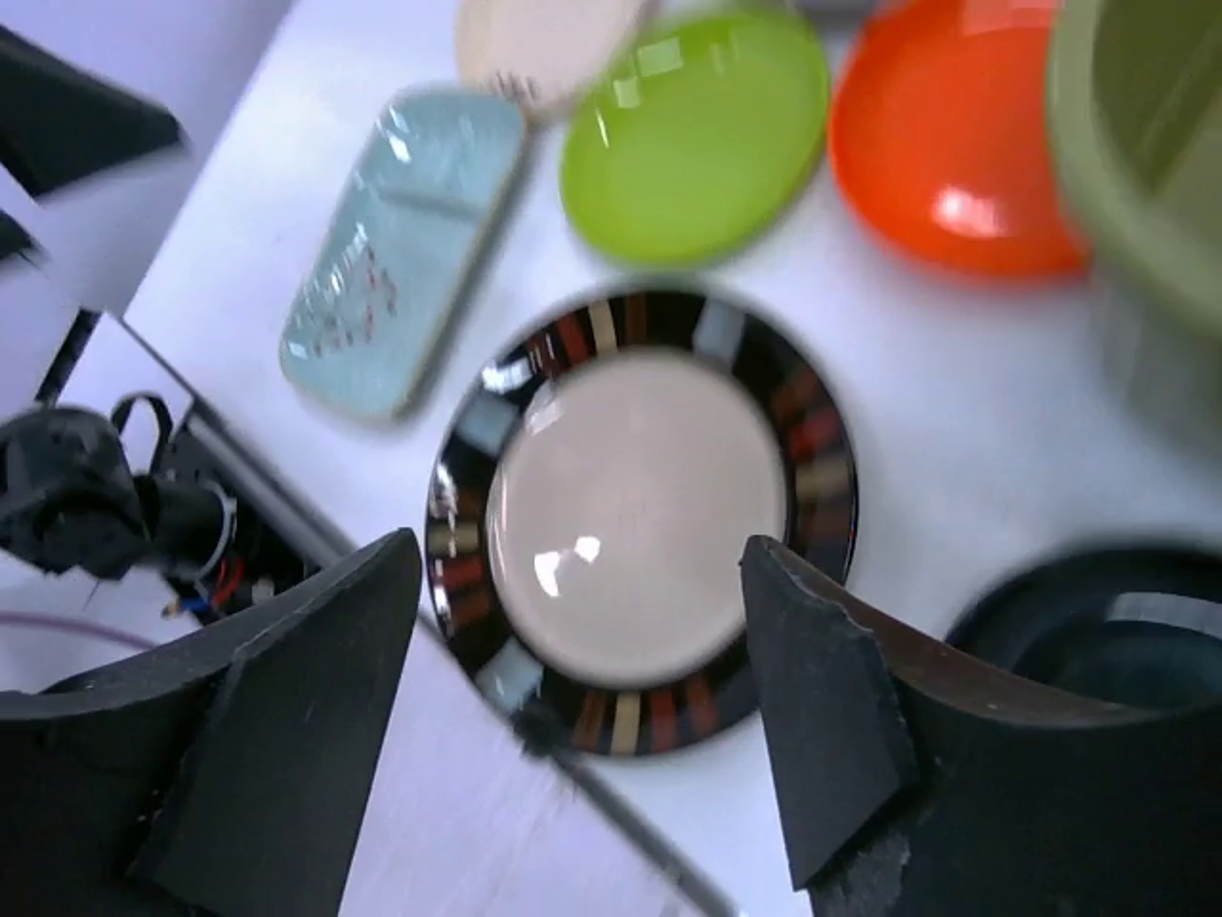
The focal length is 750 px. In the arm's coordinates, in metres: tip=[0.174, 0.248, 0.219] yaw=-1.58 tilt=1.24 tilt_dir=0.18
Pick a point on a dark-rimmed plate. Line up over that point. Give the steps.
Dark-rimmed plate: pixel (640, 516)
Going straight down, the gripper lands at: (817, 634)
Error right in the image ≈ -0.082 m
Error up in the image ≈ 0.059 m
Image right, in the arm's axes = (cos(yaw), sin(yaw)) = (cos(-1.58), sin(-1.58)) = (-0.009, -1.000)
Image up, in the arm's axes = (-sin(yaw), cos(yaw)) = (1.000, -0.009)
Move = error right · image right + error up · image up = -0.082 · (-0.009, -1.000) + 0.059 · (1.000, -0.009) = (0.060, 0.081) m
Target = tip + move = (0.174, 0.248) + (0.060, 0.081) = (0.234, 0.329) m
Length of the move = √(0.060² + 0.081²) = 0.101 m
Lined up before the move (within 0.02 m)? 0.101 ≥ 0.02, so no
